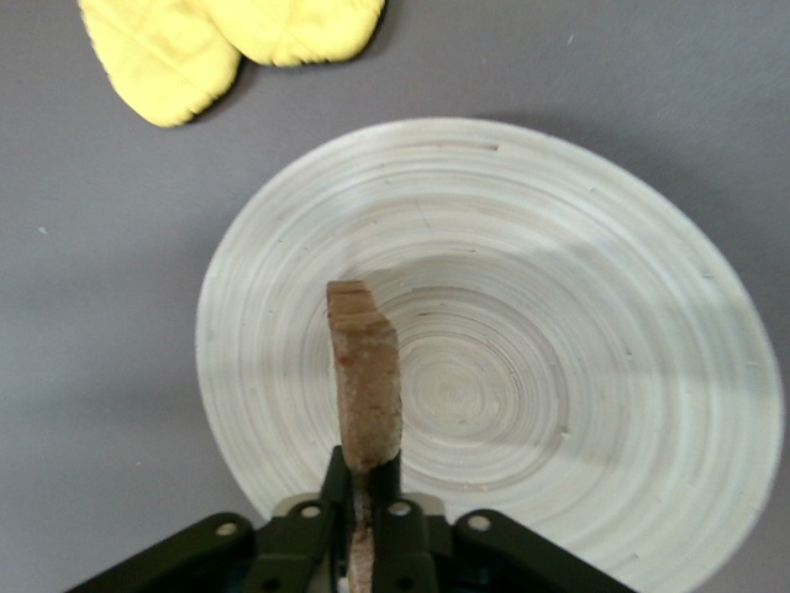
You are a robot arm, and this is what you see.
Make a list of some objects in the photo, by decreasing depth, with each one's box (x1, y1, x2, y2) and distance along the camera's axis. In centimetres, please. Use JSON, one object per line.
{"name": "yellow fabric leaf", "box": [79, 0, 239, 127], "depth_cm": 26.3}
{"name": "round white plate", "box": [196, 119, 784, 593], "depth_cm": 24.8}
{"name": "yellow fabric leaf", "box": [204, 0, 385, 67], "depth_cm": 23.7}

